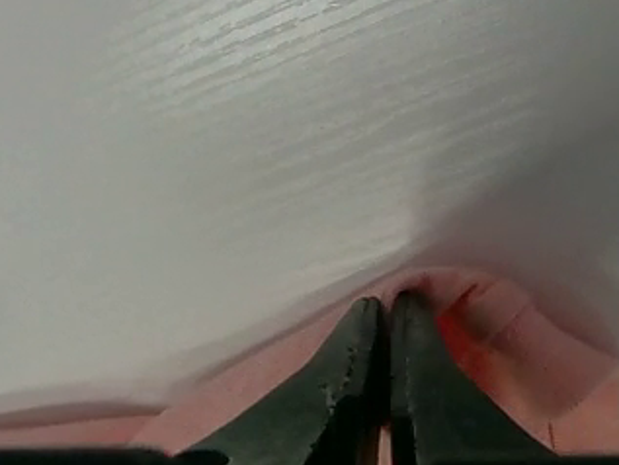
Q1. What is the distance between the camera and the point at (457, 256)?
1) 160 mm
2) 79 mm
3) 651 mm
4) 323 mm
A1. 1

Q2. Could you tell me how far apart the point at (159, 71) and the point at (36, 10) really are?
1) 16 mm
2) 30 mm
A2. 2

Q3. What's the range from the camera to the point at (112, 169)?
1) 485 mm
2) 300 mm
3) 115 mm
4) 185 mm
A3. 4

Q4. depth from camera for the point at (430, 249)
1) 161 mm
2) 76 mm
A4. 1

